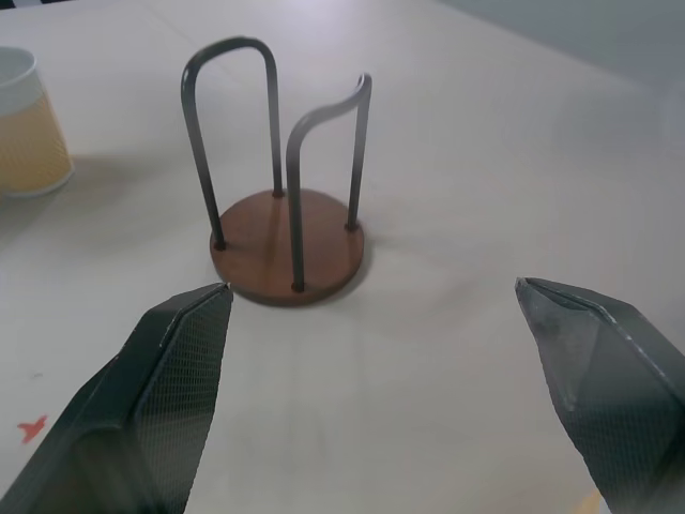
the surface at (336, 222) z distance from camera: 29.8 cm
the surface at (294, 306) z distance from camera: 26.3 cm
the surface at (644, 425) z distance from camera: 6.3 cm
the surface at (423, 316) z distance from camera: 26.2 cm
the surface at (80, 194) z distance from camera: 32.3 cm
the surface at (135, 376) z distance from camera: 6.2 cm
